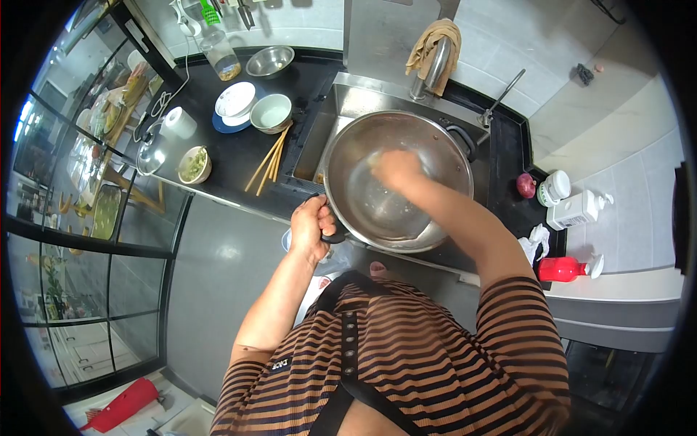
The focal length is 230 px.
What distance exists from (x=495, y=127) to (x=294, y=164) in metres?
0.657

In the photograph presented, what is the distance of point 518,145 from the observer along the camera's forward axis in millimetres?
603

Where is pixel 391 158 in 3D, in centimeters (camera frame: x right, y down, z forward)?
(7.9, -11.4, 40.7)

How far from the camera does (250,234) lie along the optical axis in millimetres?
1361

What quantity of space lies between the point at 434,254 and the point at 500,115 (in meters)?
0.557

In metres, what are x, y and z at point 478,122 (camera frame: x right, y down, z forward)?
(0.424, -0.315, 0.596)

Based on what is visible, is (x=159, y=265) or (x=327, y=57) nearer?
(x=327, y=57)

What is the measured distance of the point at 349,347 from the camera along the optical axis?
236mm

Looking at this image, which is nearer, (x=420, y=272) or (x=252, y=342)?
(x=252, y=342)

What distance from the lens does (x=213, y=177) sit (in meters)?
0.580

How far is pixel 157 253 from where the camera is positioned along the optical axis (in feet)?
3.946

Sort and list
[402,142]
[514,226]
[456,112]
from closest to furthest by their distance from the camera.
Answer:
[402,142] < [514,226] < [456,112]

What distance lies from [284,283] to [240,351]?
0.134 m

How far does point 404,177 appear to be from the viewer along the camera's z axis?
372 mm

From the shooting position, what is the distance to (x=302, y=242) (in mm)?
317

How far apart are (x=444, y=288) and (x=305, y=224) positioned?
1065 millimetres

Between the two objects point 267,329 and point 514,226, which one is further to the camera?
point 514,226

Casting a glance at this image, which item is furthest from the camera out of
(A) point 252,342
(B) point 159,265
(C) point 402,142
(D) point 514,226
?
(B) point 159,265

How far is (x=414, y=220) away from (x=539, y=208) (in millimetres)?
529

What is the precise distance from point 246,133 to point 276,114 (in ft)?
0.379

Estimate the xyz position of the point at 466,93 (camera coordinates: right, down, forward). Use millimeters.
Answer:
(400, -430, 600)

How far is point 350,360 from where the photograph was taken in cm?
21.2

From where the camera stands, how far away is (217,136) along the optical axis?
1.959 ft
